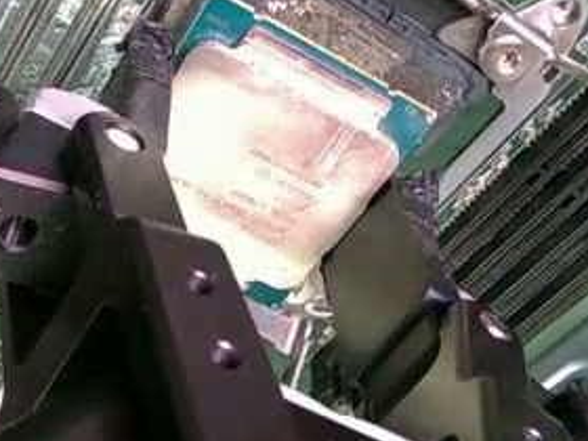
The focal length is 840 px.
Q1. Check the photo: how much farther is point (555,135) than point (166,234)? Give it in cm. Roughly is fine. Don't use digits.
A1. nine centimetres

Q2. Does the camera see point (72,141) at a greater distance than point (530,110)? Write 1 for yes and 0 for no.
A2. 0

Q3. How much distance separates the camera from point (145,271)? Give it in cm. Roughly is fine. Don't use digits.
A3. eight centimetres

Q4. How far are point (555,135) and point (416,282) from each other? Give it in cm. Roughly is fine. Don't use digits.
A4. seven centimetres

